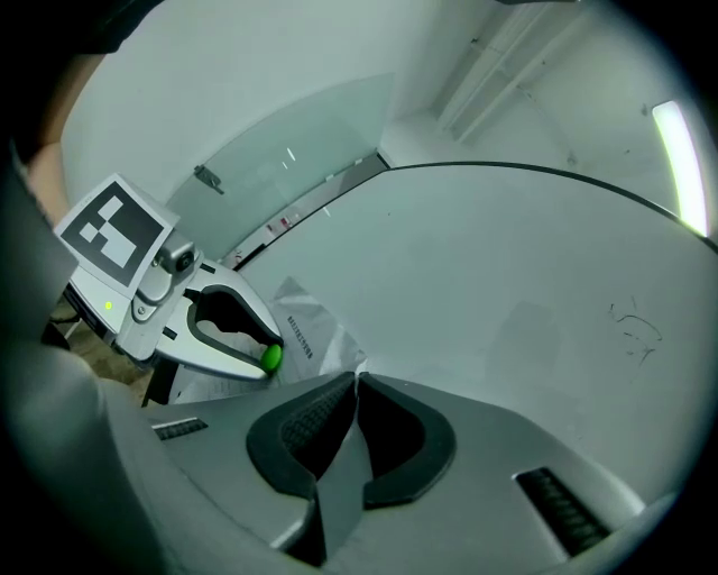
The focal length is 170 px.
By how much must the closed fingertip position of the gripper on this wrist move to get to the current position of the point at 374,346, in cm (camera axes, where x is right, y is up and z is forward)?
(1.8, 0.7, 1.7)

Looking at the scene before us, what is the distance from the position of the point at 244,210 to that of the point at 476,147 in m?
2.757

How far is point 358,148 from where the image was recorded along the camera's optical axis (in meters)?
1.307

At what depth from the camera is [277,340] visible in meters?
0.161

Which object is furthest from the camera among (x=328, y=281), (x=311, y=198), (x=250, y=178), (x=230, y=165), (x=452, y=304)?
(x=311, y=198)

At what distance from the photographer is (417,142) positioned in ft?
5.004

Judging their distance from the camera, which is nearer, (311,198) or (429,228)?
(429,228)

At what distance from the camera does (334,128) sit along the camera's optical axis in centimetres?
95.5

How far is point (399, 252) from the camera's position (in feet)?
0.622

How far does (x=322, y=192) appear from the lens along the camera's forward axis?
1.661 m

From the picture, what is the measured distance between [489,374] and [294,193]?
5.508 feet

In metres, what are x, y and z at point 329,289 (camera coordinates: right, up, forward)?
(-0.037, -0.004, 0.202)

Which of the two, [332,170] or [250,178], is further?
[332,170]

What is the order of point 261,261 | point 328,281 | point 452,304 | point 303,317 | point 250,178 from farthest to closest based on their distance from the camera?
point 250,178 → point 261,261 → point 328,281 → point 303,317 → point 452,304

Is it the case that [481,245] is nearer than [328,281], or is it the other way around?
[481,245]

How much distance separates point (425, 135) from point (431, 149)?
0.231 m

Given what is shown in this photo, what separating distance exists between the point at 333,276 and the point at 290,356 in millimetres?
110

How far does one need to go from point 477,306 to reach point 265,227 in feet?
6.657

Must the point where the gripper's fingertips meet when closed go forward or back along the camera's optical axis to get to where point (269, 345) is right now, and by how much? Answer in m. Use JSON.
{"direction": "forward", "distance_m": 0.058}

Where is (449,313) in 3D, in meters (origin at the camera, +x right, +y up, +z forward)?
(0.064, -0.020, 0.113)

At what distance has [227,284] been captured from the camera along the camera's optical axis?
0.138 metres

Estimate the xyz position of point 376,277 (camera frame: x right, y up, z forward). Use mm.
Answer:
(18, 8, 177)

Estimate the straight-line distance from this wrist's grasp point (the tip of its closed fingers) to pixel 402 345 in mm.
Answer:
39

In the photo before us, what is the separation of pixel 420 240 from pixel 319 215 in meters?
0.440

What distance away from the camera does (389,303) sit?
0.476 ft

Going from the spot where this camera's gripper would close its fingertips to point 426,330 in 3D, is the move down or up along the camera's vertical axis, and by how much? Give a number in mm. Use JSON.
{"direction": "up", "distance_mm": 21}

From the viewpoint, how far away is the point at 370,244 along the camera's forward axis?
23.3 centimetres
